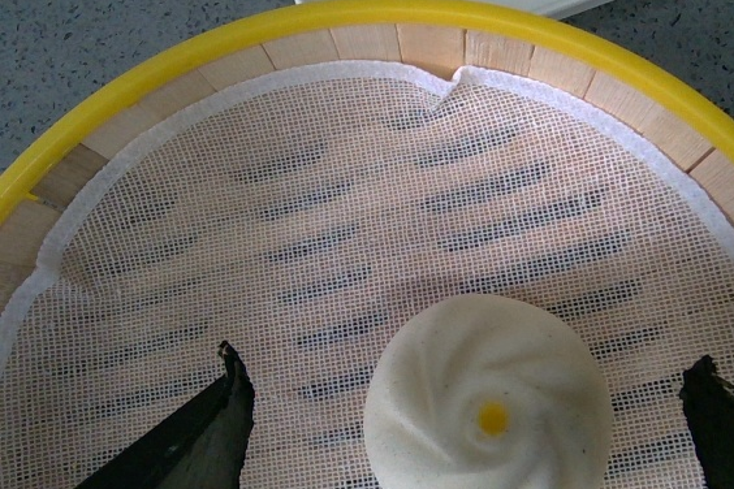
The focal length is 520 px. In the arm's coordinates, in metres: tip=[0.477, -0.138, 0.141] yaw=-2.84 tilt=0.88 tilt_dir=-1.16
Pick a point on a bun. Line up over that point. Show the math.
Bun: at (484, 441)
Spot straight below the gripper: (461, 387)
Offset right in the image ~ 0.004 m
Offset up in the image ~ -0.010 m
Image right, in the arm's axes = (cos(yaw), sin(yaw)) = (cos(-2.84), sin(-2.84)) = (-0.955, -0.297)
Image up, in the arm's axes = (-sin(yaw), cos(yaw)) = (0.297, -0.955)
Move = offset right * image right + offset up * image up = 0.004 * (-0.955, -0.297) + (-0.010) * (0.297, -0.955) = (-0.007, 0.008) m
Target = tip + move = (0.477, -0.138) + (-0.007, 0.008) = (0.470, -0.130) m
Distance to move = sqrt((-0.007)**2 + 0.008**2) = 0.011 m
Lined up already (within 0.02 m)? 0.011 < 0.02, so yes
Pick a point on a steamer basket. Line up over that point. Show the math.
Steamer basket: at (392, 14)
Spot straight below the gripper: (461, 387)
Offset right in the image ~ -0.016 m
Offset up in the image ~ 0.088 m
Image right, in the arm's axes = (cos(yaw), sin(yaw)) = (cos(-2.84), sin(-2.84)) = (-0.955, -0.297)
Image up, in the arm's axes = (-sin(yaw), cos(yaw)) = (0.297, -0.955)
Move = offset right * image right + offset up * image up = -0.016 * (-0.955, -0.297) + 0.088 * (0.297, -0.955) = (0.041, -0.079) m
Target = tip + move = (0.477, -0.138) + (0.041, -0.079) = (0.518, -0.217) m
Distance to move = sqrt(0.041**2 + (-0.079)**2) = 0.089 m
Lined up already (within 0.02 m)? 0.089 >= 0.02, so no
